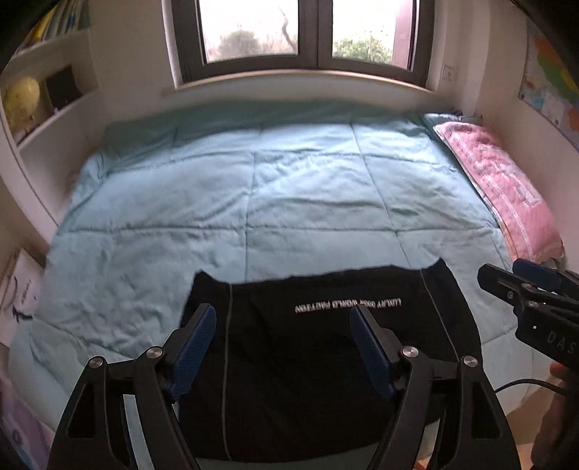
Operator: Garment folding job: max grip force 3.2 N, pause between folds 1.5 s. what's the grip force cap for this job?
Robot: The max grip force is 3.2 N.
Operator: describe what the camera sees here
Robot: Black gripper fingers are over a bed with a light blue quilted cover, with a dark garment laid out on it, a pink patterned cloth to the right and a window behind.
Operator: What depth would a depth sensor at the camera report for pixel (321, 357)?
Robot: Close to 27.5 centimeters.
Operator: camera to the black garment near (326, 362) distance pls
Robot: About 27.1 centimeters.
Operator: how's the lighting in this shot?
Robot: Daylight from the window, slightly dim indoors
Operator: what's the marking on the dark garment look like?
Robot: It has a small strip of white lettering across the upper middle.
